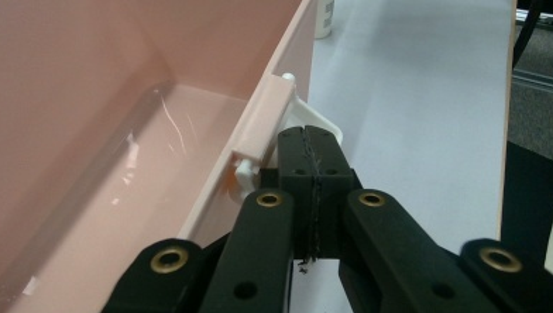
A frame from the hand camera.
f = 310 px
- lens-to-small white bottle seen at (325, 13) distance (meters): 0.282
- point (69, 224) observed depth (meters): 0.210
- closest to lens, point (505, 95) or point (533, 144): point (505, 95)
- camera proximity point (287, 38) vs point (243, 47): point (287, 38)
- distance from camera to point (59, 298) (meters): 0.186
